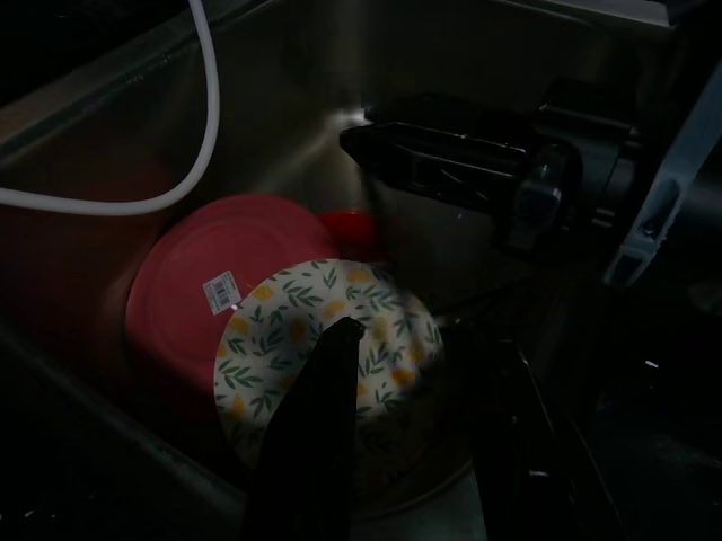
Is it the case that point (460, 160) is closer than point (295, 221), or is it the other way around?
point (460, 160)

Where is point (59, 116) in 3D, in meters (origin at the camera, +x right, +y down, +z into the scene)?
(-0.216, -0.108, 0.320)

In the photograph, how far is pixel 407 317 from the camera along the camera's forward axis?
1.240 feet

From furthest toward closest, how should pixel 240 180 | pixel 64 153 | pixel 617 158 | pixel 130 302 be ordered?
1. pixel 240 180
2. pixel 130 302
3. pixel 64 153
4. pixel 617 158

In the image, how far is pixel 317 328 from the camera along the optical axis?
363 mm

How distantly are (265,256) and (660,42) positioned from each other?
402 mm

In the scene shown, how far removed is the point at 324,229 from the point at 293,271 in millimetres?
61

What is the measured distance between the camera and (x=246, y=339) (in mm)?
350

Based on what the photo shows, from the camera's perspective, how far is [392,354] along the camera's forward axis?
14.55 inches

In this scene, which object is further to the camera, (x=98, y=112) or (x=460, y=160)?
(x=98, y=112)

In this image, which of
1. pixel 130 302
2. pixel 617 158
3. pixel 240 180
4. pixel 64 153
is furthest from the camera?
pixel 240 180

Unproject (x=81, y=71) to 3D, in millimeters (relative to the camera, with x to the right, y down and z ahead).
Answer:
(-208, -146, 333)

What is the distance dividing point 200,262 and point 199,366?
3.71 inches

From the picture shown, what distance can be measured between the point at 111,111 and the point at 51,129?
4.6 cm

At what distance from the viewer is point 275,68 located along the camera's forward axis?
18.98 inches

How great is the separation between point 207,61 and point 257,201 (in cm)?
12.7

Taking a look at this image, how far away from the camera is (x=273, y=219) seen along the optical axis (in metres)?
0.413

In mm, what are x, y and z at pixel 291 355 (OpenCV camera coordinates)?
(-57, 67, 355)

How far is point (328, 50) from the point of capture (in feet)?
1.721

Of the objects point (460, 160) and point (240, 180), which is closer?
point (460, 160)

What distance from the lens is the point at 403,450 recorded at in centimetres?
33.4

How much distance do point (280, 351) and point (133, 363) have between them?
0.469ft

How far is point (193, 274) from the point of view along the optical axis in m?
0.400
